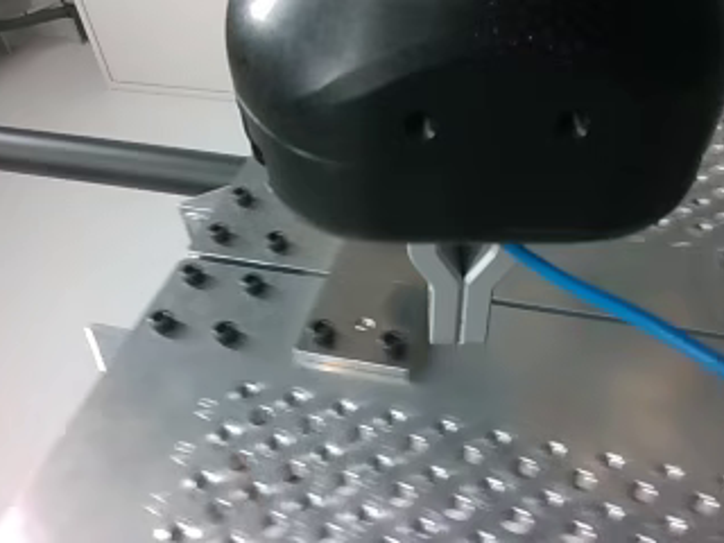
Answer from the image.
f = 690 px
Pixel <186, 417> and pixel <118, 313>: how much farther off is the second one in inches? A rough figure will do. Don't use digits.
Answer:
Forty inches
Where along the depth axis is the screwed plate at <358, 297>, counting from the camera in inches? A rough figure will do. Don't use digits.
Answer:
Twelve inches
Work out how far pixel <535, 516> is from the camera's viewpoint. Report lengths in inches. A rough figure will do. Don't use digits.
Answer:
Nine inches
Depth reading at pixel <84, 449> in inches? A rough figure will do. Don't use digits.
Answer:
Ten inches
Which of the two, pixel <1, 426> or pixel <270, 268>, is further from the camera?
Answer:
Pixel <1, 426>
